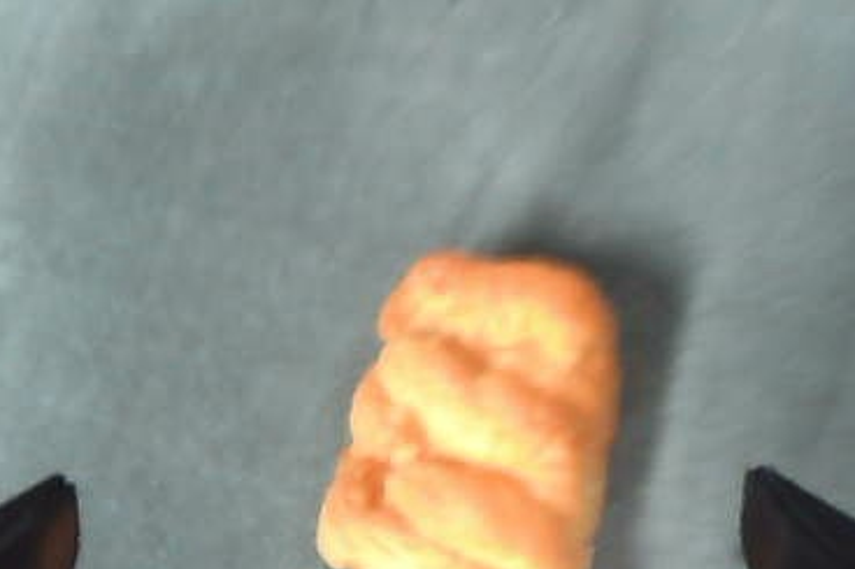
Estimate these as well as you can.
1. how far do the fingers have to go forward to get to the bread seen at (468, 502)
Around 7.0 cm
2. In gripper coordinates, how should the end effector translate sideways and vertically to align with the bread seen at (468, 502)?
1.1 cm right, then 4.8 cm down
